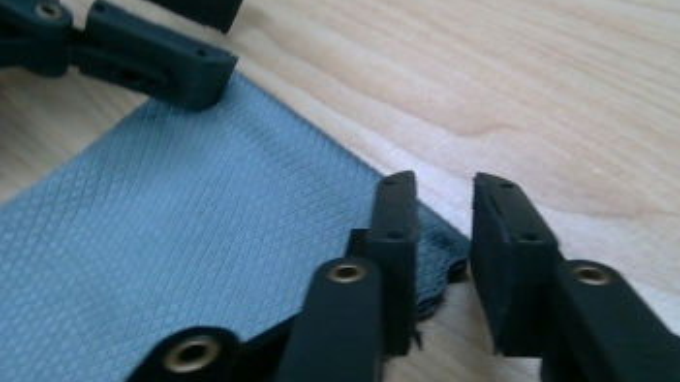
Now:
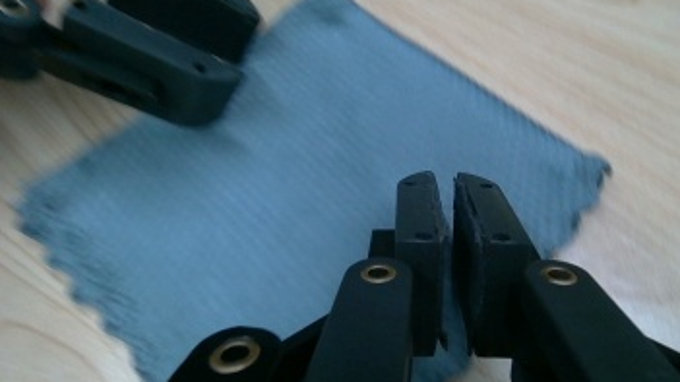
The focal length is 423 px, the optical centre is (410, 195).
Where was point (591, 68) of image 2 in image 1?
[561, 31]
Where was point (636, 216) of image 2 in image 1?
[605, 150]
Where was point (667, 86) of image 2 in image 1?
[630, 40]
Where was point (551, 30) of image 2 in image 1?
[522, 2]
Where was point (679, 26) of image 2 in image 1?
out of view
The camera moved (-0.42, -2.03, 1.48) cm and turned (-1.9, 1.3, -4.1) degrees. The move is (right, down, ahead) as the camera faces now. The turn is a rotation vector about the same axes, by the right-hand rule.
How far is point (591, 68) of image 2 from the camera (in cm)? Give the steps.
Match in image 1: (561, 31)
Lens distortion: small
Corrected for the turn = (561, 31) rotated by (1.9, -1.3, 4.1) degrees = (564, 27)
Disparity in y = 27 - 68 = -41 px
Pixels from centre = 27 - 195 = -168 px
Depth = (focal length * move down - pixels from centre * move ahead) / disparity = (423 * (-2.03) - (-168) * 1.48) / (-41) = (-858.69 - (-248.64)) / (-41) = -610.05 / (-41) = 14.9 cm
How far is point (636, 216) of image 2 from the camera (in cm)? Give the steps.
Match in image 1: (605, 150)
Lens distortion: small
Corrected for the turn = (605, 150) rotated by (1.9, -1.3, 4.1) degrees = (597, 150)
Disparity in y = 150 - 216 = -66 px
Pixels from centre = 150 - 195 = -45 px
Depth = (focal length * move down - pixels from centre * move ahead) / disparity = (423 * (-2.03) - (-45) * 1.48) / (-66) = (-858.69 - (-66.6)) / (-66) = -792.09 / (-66) = 12.0 cm
